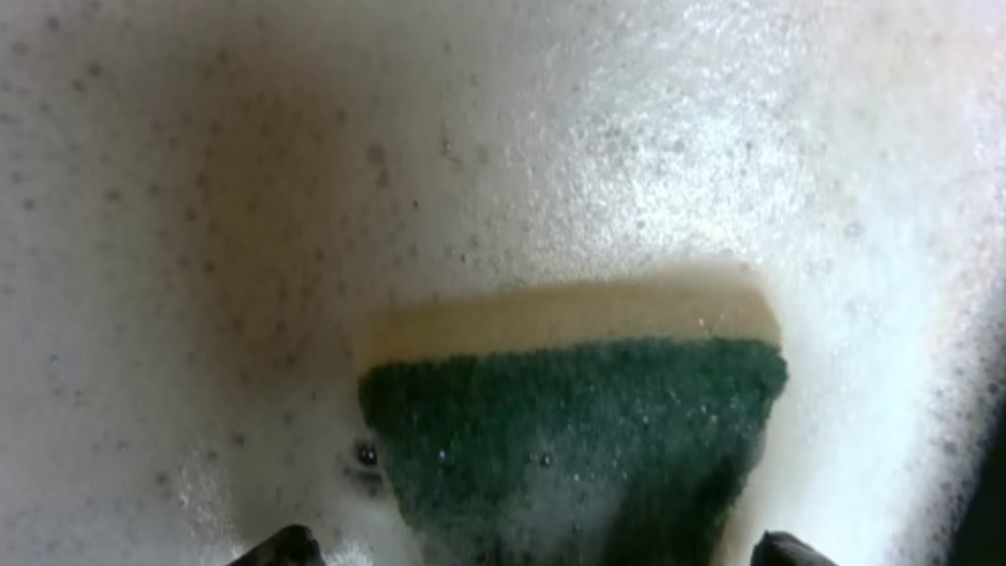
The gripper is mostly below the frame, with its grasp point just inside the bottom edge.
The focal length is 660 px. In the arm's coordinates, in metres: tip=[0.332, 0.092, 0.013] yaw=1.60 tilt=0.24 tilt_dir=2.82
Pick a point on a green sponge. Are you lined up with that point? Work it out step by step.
Green sponge: at (577, 449)
Going straight down, the gripper lands at: (531, 561)
Gap right in the image ~ 0.006 m
Gap up in the image ~ 0.018 m
Image right, in the arm's axes = (cos(yaw), sin(yaw)) = (cos(1.60), sin(1.60)) = (-0.029, 1.000)
Image up, in the arm's axes = (-sin(yaw), cos(yaw)) = (-1.000, -0.029)
Move = gap right * image right + gap up * image up = 0.006 * (-0.029, 1.000) + 0.018 * (-1.000, -0.029) = (-0.018, 0.005) m
Goal = tip + move = (0.332, 0.092) + (-0.018, 0.005) = (0.314, 0.097) m
Length of the move = sqrt((-0.018)**2 + 0.005**2) = 0.019 m
Lined up (within 0.02 m)? 0.019 < 0.02, so yes
